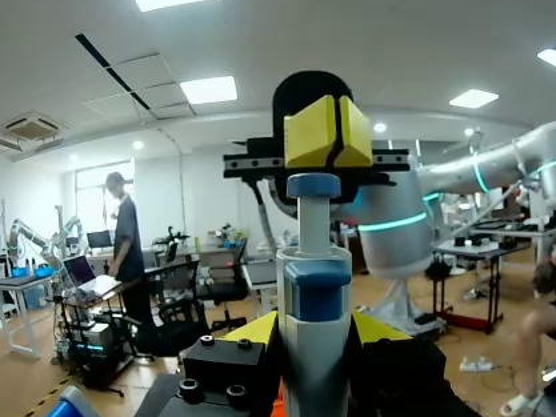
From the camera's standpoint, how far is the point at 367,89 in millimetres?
3310

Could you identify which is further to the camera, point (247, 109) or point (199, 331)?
point (247, 109)

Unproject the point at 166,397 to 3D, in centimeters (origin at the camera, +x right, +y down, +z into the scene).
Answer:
(-28.8, 45.4, 53.7)

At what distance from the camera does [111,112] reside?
3050 millimetres

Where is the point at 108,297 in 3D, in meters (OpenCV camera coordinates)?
(-1.198, 0.610, 1.652)

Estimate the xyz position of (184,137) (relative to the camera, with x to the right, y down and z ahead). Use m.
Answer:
(-1.562, -1.154, 4.415)

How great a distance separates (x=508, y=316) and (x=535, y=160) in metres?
2.430

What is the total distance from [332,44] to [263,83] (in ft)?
3.330

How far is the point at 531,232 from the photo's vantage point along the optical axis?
2.032 metres

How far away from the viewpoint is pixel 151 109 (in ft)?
10.649

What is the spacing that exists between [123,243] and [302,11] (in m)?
2.294

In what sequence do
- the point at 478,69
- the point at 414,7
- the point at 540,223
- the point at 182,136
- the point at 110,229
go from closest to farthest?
the point at 414,7 → the point at 540,223 → the point at 478,69 → the point at 182,136 → the point at 110,229

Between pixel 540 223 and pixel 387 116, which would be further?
pixel 387 116

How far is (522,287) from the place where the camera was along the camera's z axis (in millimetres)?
2362

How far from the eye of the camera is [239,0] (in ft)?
5.190

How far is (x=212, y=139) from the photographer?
4.695 m

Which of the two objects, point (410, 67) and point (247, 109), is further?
point (247, 109)

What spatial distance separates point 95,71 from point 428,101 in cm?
431.6

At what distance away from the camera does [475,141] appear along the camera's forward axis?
3869 mm

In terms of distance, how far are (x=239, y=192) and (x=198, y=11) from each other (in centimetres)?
382.1

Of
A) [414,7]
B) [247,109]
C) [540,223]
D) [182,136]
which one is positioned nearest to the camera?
[414,7]

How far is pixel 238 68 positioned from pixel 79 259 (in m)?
2.290

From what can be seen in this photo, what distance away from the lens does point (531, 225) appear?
7.158 feet
